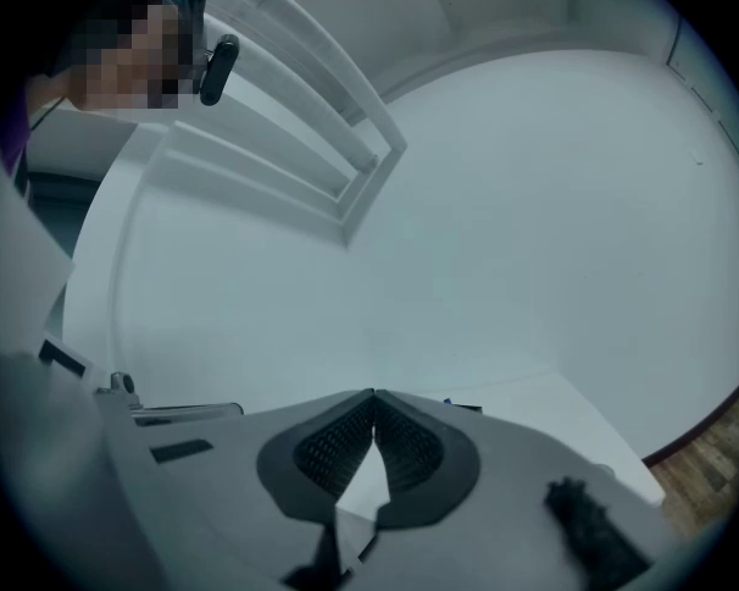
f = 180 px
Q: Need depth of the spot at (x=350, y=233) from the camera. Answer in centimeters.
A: 107.3 cm
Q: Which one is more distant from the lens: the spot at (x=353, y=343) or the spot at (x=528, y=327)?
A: the spot at (x=353, y=343)
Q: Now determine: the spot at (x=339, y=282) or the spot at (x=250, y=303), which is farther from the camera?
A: the spot at (x=339, y=282)
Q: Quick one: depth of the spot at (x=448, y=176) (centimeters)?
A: 76.3 cm
